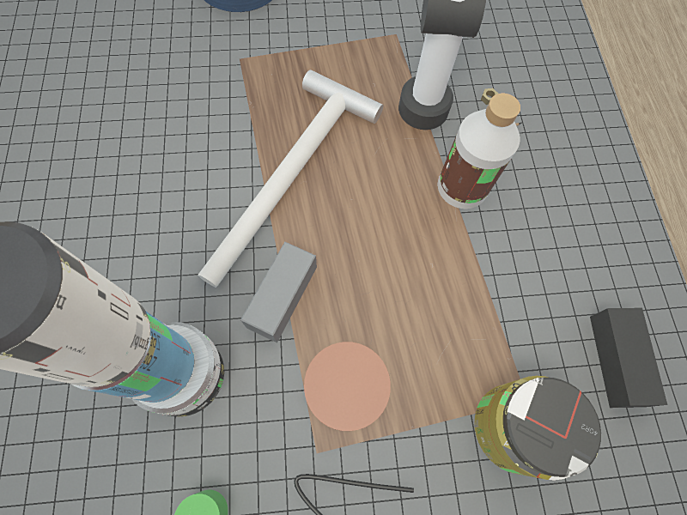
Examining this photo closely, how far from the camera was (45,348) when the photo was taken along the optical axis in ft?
0.723

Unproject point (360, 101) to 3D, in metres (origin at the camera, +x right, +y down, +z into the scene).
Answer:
(0.022, -0.203, 0.605)

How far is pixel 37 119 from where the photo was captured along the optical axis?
615 mm

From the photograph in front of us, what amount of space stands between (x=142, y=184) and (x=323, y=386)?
1.105 ft

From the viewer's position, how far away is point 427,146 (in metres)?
0.613

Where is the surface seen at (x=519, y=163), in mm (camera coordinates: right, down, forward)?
(231, -123, 609)

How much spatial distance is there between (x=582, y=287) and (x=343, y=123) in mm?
363

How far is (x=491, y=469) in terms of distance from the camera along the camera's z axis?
0.475 metres

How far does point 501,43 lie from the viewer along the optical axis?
0.684 metres

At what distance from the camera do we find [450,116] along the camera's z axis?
0.634 m

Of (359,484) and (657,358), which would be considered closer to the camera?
(359,484)

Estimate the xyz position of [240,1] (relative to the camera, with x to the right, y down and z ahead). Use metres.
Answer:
(-0.148, -0.370, 0.672)

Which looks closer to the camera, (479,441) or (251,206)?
(479,441)

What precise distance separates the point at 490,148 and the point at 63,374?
41.3 cm

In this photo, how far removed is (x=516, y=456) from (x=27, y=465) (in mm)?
471

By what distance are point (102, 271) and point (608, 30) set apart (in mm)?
1862

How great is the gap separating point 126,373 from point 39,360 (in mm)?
87

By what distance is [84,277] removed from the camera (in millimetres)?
239

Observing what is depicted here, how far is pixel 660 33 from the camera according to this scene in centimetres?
166.8

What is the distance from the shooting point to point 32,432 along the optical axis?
476mm
